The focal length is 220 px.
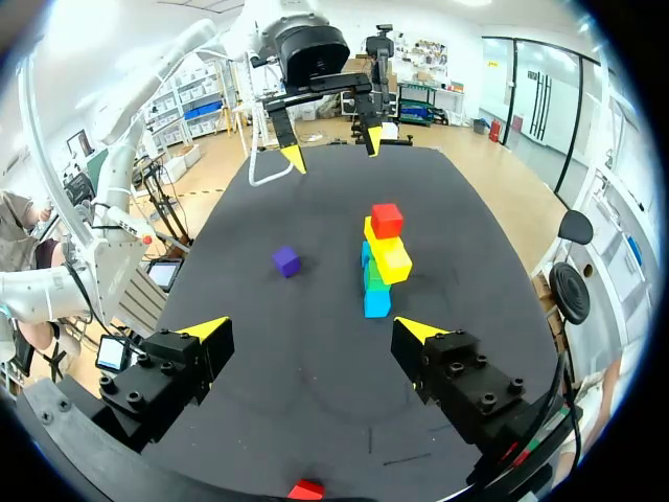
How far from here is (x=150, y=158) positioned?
102.1 cm

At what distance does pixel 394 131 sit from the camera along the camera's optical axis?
220.3 cm

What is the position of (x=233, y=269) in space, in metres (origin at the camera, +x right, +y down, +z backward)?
(-0.150, 0.045, -0.362)

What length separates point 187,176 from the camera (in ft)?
8.06

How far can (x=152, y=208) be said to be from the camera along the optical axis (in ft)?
6.65

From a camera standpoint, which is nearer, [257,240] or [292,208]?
[257,240]

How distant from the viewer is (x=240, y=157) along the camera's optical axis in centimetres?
259.8

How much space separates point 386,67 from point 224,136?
9.865 ft

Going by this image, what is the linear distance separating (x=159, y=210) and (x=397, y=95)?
380.5cm

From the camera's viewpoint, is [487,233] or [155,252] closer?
[487,233]

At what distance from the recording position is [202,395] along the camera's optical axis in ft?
0.21

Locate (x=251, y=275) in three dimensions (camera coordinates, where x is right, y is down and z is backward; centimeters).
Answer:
(-11.3, 5.3, -35.1)

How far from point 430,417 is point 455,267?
245 mm

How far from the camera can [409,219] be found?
41.7 cm

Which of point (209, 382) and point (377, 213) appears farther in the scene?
point (377, 213)

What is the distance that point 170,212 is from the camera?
1294 millimetres

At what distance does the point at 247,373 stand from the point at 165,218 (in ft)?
5.12
